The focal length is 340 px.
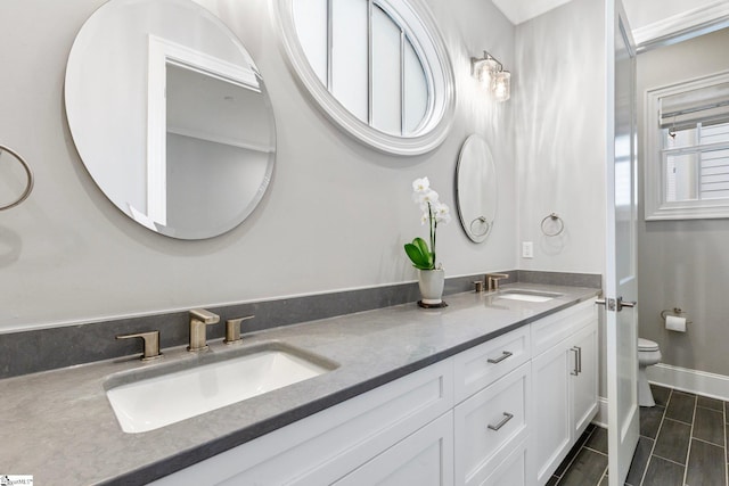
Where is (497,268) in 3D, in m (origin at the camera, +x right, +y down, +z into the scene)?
(0.92, 0.17, 2.37)

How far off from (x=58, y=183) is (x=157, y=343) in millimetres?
451

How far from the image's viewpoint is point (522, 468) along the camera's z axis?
4.47 ft

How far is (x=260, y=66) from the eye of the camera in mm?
1173

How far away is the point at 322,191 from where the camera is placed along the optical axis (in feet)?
4.44

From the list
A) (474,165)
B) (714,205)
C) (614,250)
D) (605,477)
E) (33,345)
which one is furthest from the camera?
(714,205)

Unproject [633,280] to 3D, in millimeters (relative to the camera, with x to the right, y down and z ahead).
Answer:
(1516, 211, 1918)

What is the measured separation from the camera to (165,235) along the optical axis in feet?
3.14

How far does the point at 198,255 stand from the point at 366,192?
2.46 feet

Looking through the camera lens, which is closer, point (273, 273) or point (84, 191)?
point (84, 191)

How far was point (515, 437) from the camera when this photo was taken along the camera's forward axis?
1.30 m

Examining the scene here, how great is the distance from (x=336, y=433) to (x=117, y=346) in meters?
0.61

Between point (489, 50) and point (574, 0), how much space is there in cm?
67

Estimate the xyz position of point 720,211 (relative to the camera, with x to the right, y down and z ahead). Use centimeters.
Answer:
(269, -24, 257)

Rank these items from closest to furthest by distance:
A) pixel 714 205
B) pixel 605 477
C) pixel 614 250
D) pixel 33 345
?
1. pixel 33 345
2. pixel 614 250
3. pixel 605 477
4. pixel 714 205

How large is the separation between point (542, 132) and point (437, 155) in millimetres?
1081

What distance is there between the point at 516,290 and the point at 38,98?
2326 millimetres

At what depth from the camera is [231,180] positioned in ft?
3.59

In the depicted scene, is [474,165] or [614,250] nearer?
[614,250]

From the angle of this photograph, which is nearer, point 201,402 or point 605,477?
point 201,402

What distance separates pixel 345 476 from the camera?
2.32 feet

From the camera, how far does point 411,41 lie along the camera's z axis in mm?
1948

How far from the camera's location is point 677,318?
8.76 feet
